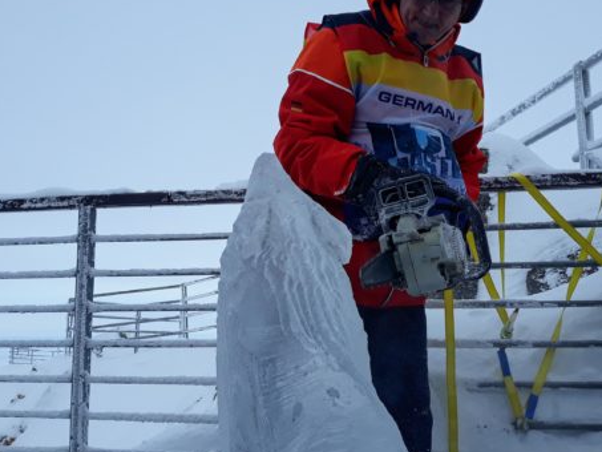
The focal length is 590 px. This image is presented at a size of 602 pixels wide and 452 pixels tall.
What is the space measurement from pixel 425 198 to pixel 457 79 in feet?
2.19

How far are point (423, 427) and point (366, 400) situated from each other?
1109mm

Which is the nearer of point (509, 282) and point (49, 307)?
point (49, 307)

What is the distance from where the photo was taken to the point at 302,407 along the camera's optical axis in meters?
0.77

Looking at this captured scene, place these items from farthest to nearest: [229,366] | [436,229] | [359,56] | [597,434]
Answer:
[597,434]
[359,56]
[436,229]
[229,366]

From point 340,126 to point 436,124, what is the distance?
337mm

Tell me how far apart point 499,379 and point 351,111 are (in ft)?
4.41

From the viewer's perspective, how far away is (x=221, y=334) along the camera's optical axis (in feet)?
3.05

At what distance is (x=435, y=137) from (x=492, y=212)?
17.5 ft

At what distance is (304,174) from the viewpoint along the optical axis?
5.22 feet

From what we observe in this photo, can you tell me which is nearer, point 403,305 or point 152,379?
point 403,305

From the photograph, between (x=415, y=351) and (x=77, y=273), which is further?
(x=77, y=273)

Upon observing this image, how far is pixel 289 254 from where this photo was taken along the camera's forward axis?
2.99 feet

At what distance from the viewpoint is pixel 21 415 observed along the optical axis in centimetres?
254

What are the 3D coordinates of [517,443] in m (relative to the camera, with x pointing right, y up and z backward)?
(0.82, -0.82, -2.24)

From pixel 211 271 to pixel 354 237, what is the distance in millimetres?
842

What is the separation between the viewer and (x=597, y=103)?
15.5 feet

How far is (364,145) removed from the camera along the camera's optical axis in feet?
5.70

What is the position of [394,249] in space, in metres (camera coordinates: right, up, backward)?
(0.22, -0.06, -1.41)

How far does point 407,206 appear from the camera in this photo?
4.69 feet

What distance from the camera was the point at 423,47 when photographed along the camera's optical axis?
1.73 metres

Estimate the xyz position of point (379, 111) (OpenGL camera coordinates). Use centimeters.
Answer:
(23, 34, -173)

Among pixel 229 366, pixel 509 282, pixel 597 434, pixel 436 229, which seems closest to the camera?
pixel 229 366
